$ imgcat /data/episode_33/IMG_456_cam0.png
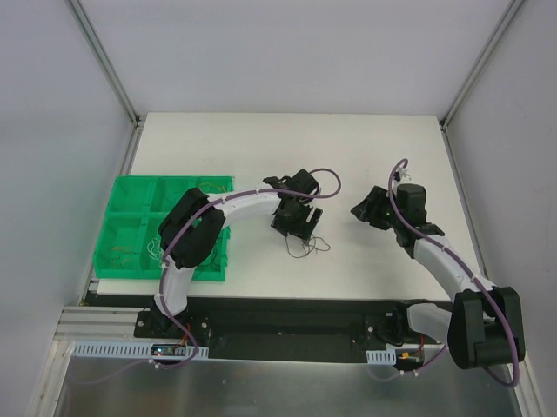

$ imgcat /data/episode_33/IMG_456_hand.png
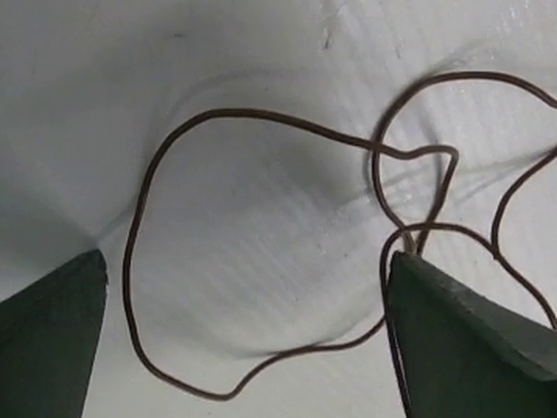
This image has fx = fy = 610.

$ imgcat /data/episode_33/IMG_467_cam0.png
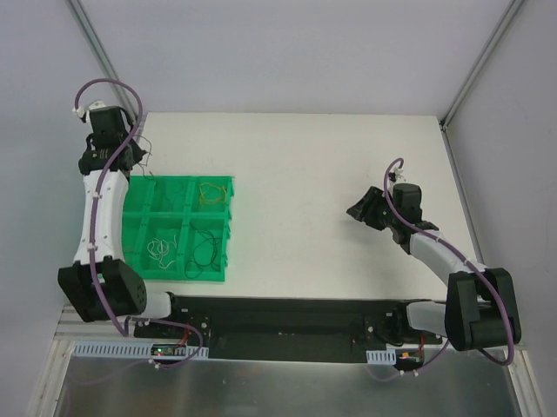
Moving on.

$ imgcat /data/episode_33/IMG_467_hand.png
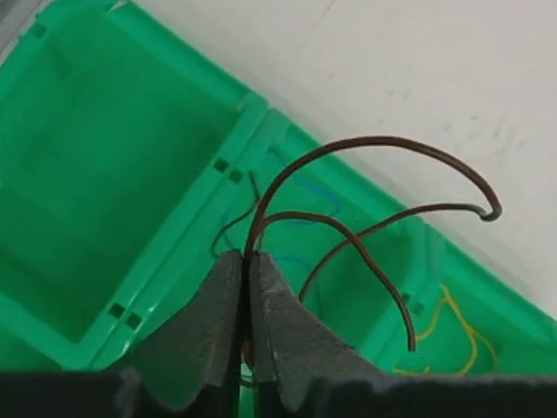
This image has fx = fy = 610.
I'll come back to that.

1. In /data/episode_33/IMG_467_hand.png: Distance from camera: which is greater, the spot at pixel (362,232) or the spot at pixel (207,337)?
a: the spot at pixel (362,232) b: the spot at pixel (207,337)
a: the spot at pixel (362,232)
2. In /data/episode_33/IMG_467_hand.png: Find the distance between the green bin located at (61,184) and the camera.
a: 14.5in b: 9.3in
a: 14.5in
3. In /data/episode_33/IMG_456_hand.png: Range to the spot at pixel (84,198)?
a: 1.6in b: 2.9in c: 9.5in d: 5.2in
d: 5.2in
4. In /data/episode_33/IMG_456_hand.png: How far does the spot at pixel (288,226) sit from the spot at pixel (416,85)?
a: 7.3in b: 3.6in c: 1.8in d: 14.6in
c: 1.8in
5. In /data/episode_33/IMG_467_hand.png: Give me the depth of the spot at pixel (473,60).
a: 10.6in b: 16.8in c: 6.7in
b: 16.8in
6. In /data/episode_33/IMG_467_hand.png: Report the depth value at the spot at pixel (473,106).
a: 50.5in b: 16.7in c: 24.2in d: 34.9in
b: 16.7in
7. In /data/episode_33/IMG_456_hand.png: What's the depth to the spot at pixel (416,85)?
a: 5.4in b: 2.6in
a: 5.4in
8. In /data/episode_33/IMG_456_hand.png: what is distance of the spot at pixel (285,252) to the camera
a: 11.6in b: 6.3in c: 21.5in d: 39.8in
b: 6.3in
